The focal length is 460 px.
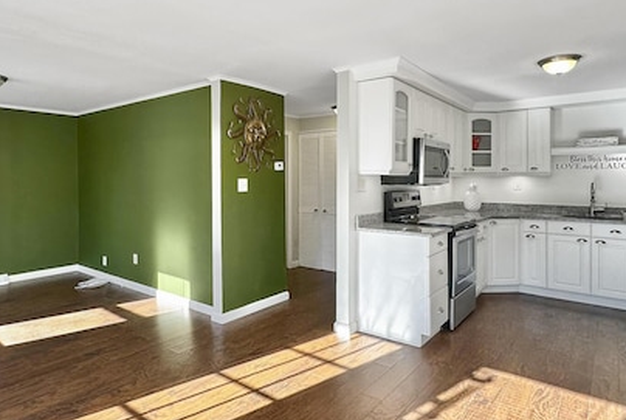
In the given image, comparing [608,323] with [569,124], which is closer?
[608,323]

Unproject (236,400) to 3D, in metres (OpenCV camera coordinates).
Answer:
(-0.49, 1.19, 2.80)

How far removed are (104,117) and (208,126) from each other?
7.32 ft

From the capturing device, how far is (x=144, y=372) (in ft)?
10.4

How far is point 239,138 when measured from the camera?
4.53m

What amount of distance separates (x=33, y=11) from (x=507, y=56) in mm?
3418

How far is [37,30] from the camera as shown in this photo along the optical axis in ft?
9.63

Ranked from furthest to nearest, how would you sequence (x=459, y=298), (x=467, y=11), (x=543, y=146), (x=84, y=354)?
(x=543, y=146) → (x=459, y=298) → (x=84, y=354) → (x=467, y=11)

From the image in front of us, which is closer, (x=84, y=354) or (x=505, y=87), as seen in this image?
(x=84, y=354)

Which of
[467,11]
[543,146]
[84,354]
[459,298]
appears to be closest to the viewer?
[467,11]

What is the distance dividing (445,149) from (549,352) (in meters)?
2.25

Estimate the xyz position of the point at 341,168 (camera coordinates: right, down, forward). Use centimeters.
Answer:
(23, -36, 407)

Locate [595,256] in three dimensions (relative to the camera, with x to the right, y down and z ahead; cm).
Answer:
(290, 49, 505)

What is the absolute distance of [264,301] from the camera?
16.1ft

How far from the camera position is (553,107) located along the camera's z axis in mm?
5707

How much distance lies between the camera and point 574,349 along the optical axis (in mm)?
3822

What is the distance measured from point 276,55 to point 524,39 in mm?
1786

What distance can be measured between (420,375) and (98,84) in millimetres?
4075

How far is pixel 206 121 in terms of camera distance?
4565 mm

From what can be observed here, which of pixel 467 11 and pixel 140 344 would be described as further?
pixel 140 344

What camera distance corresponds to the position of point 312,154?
6959mm

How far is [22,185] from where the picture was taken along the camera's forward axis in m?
5.82

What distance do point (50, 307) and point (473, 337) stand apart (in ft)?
14.0
